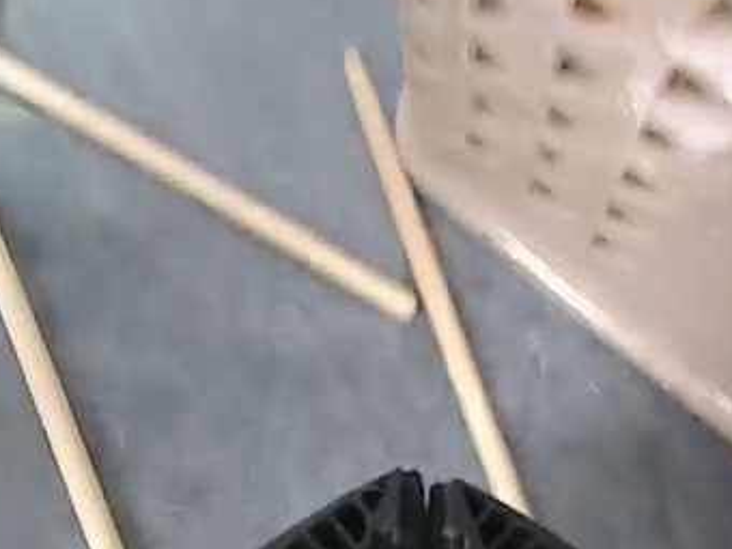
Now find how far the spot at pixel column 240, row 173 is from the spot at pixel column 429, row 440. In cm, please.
roughly 7.5 cm
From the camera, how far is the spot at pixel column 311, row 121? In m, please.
roughly 0.234 m
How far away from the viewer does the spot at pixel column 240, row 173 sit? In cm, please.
roughly 23.1 cm
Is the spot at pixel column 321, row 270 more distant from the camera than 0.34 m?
no
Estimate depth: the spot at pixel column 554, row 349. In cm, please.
roughly 21.4 cm
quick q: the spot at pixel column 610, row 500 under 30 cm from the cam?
yes
